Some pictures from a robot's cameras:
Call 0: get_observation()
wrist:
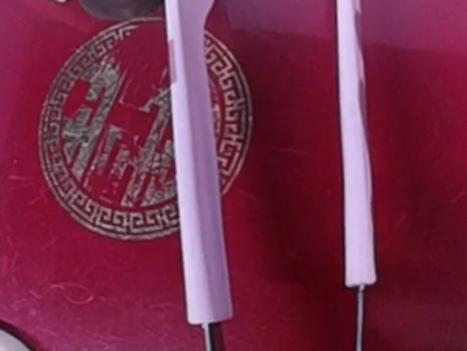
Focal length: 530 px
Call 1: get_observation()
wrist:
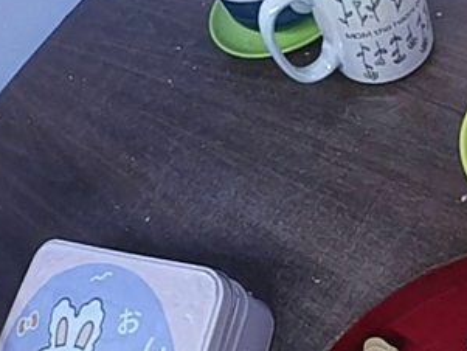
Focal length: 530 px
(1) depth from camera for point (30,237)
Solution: ~19 inches.
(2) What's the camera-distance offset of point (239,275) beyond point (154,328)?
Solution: ~3 inches.
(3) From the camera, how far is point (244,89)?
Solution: ~18 inches.
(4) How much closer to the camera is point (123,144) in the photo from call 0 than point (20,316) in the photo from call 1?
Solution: 8 inches.
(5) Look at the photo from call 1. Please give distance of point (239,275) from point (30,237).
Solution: ~9 inches.
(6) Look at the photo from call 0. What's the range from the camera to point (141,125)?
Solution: ~6 inches.
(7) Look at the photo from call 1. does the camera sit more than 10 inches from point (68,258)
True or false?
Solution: True.
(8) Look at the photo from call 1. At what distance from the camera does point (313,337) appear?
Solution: ~13 inches.
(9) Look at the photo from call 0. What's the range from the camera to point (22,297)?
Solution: ~6 inches.
